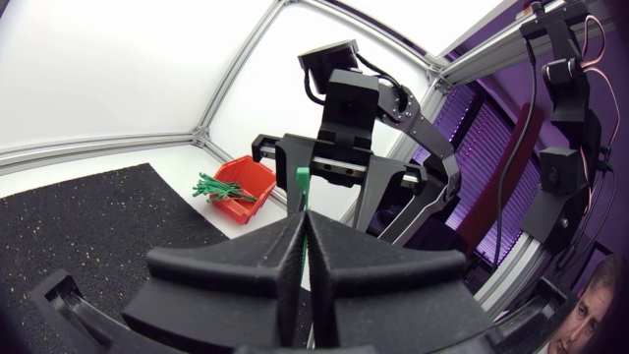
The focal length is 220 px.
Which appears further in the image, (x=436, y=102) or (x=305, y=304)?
(x=436, y=102)

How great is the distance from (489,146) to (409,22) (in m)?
2.520

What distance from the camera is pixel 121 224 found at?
312 mm

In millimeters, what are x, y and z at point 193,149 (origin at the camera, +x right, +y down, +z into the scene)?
(-452, -43, 819)

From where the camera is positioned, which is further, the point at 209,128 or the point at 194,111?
the point at 209,128

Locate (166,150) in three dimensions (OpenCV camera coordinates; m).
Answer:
(-0.488, -0.034, 0.677)

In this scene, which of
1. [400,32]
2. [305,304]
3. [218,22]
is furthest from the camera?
[400,32]

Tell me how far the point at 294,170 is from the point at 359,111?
0.075m

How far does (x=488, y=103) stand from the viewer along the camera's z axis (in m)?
1.986

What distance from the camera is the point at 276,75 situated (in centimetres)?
82.9

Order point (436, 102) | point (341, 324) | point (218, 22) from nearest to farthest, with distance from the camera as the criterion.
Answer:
point (341, 324) → point (218, 22) → point (436, 102)

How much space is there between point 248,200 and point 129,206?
15.50 inches

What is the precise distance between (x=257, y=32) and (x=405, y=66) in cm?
59.6

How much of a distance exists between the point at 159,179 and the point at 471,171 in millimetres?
2955

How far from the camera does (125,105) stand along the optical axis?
46.4 centimetres

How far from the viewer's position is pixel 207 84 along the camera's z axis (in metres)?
0.773

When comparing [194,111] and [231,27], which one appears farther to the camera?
[194,111]

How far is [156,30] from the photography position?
16.19 inches

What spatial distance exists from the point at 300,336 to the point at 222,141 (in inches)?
31.11

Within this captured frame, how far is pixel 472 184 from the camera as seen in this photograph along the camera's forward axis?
2.198 metres

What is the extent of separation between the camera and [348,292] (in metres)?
0.036

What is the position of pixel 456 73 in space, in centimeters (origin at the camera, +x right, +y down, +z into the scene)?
(49.2, -28.5, 56.5)

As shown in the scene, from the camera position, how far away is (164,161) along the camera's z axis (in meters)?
0.617
